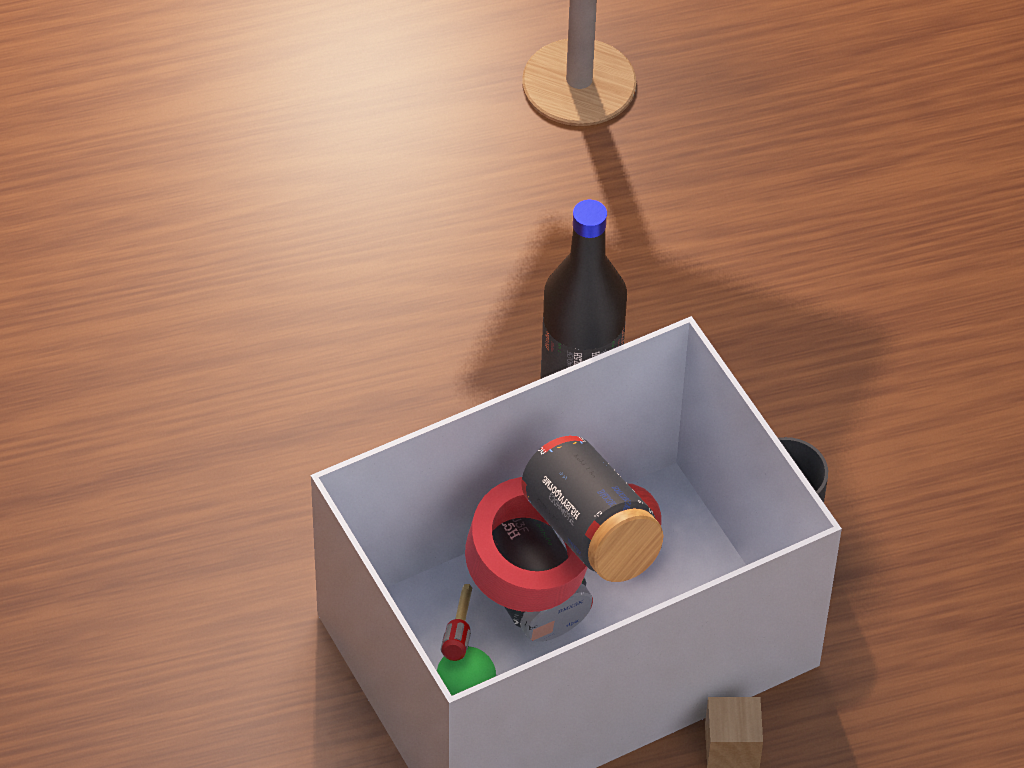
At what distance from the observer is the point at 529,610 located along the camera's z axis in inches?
125.59

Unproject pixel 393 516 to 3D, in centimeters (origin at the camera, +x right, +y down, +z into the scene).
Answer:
(-10.6, 11.9, 321.0)

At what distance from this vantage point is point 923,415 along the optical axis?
3427mm

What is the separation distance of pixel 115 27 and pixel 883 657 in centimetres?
106.7

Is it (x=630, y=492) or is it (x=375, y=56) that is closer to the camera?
(x=630, y=492)

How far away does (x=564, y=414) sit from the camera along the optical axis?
322.4cm

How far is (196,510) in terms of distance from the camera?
334.6 centimetres

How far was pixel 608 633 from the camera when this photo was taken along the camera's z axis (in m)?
3.014

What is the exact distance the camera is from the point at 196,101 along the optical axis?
11.970 ft

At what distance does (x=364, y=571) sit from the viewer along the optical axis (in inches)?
120.46

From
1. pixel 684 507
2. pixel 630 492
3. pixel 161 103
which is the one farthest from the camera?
pixel 161 103

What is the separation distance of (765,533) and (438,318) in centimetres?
43.7

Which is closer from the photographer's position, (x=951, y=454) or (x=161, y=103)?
(x=951, y=454)

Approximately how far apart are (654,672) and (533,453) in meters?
0.256

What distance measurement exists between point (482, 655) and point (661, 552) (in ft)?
0.740

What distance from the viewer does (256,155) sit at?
142.00 inches

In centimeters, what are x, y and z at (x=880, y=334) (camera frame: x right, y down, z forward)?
(35.8, -4.8, 348.4)

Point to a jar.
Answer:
(592, 509)
